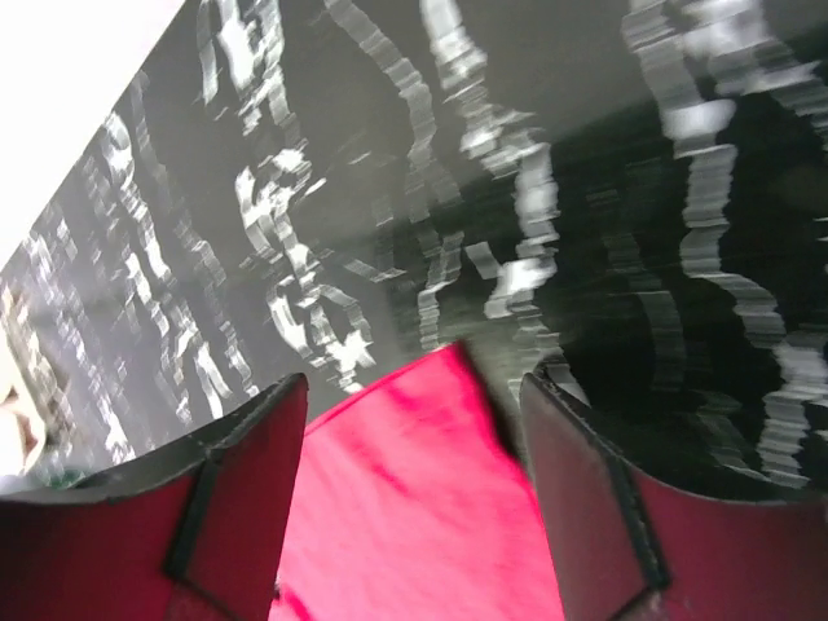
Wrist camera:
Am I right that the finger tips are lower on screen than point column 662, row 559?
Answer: No.
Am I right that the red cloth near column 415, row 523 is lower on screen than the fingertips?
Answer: Yes.
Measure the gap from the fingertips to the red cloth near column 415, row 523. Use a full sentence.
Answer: The gap from the gripper tips to the red cloth near column 415, row 523 is around 3.3 in.
